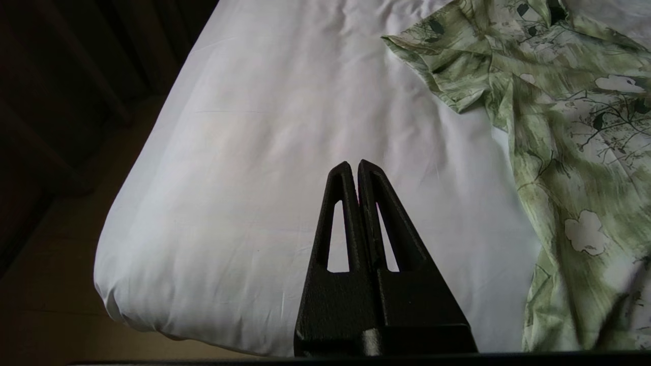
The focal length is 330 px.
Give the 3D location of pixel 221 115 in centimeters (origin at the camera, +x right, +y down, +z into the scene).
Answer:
(-11.1, -8.0, 35.8)

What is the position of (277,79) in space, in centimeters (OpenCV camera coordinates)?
(-5.8, -13.6, 40.8)

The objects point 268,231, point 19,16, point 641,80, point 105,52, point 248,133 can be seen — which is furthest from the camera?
point 105,52

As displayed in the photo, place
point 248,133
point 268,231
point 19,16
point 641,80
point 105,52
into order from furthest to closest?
point 105,52 > point 19,16 > point 641,80 > point 248,133 > point 268,231

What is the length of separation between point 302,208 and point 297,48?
26.6 centimetres

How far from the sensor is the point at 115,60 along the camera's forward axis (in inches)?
46.93

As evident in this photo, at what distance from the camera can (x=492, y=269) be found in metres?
0.287

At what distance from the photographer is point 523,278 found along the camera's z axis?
280 mm

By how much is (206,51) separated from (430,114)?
0.298m

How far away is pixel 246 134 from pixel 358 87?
0.525ft

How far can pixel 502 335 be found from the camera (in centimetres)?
26.6

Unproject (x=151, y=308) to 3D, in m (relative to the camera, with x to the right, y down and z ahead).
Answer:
(-0.140, 0.097, 0.267)

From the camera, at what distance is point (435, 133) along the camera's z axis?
376mm

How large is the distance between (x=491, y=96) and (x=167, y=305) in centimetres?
41.4

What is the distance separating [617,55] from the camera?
0.457 meters

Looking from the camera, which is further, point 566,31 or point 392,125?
point 566,31

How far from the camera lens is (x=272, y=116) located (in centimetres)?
36.6

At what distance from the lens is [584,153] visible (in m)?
0.353

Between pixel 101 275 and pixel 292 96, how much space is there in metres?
0.262

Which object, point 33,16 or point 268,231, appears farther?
point 33,16

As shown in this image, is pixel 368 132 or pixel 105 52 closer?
pixel 368 132

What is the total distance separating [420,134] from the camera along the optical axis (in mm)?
373

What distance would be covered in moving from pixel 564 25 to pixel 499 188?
0.356 metres
